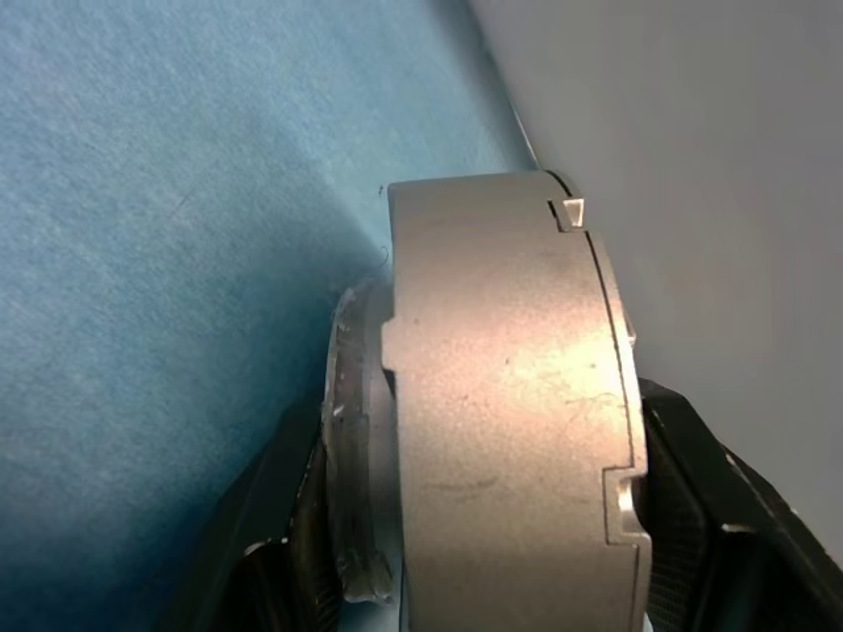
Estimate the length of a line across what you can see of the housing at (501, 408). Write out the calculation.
Actual size ≈ 3.1 cm
Endpoints: (397, 419), (638, 395)
Apparent size = √((638 - 397)² + (419 - 395)²) = 242 px
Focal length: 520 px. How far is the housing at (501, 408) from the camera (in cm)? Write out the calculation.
Distance from the camera = focal length · actual size / apparent size = 520 · 3.1 / 242 = 6.7 cm
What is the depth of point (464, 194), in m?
0.08
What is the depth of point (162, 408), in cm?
8.1
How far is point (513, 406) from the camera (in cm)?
6.4
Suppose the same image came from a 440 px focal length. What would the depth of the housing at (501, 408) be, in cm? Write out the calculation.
Distance from the camera = focal length · actual size / apparent size = 440 · 3.1 / 242 = 5.6 cm
